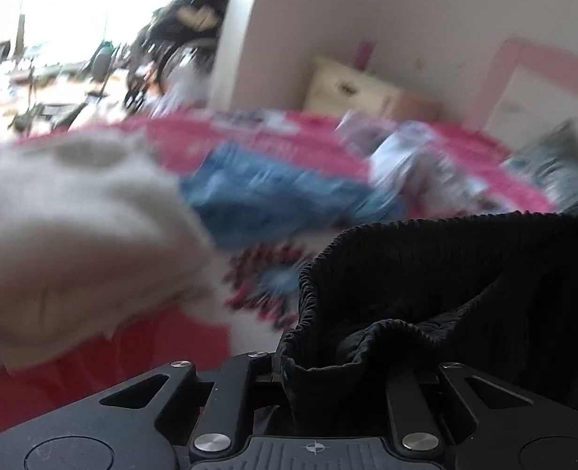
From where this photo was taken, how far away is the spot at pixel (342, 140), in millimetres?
Roughly 741 millimetres

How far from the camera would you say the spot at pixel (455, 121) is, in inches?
Roughly 57.8 inches

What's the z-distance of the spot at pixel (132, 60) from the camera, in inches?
Roughly 66.5 inches

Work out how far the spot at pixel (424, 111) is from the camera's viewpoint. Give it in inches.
Roughly 55.3 inches

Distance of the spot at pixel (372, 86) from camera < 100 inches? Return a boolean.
True

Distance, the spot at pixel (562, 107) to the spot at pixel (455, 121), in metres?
Roughly 0.549 metres

